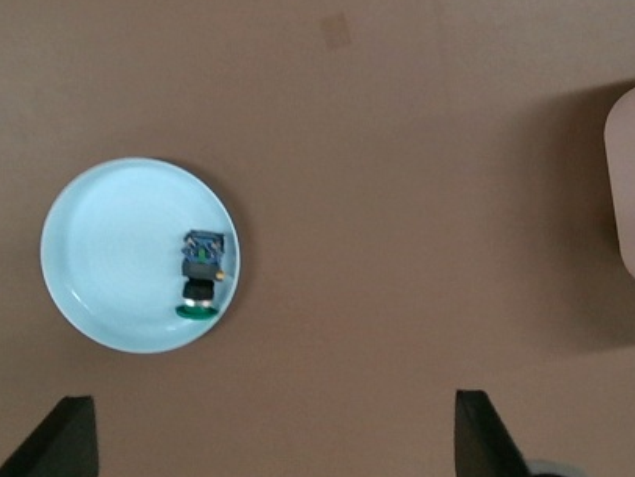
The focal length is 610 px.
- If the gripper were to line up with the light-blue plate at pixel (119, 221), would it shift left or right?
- left
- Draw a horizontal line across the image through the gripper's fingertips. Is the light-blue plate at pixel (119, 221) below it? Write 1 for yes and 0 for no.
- 0
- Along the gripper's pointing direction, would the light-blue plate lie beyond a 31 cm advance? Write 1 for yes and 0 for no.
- 1
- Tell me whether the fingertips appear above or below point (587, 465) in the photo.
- above
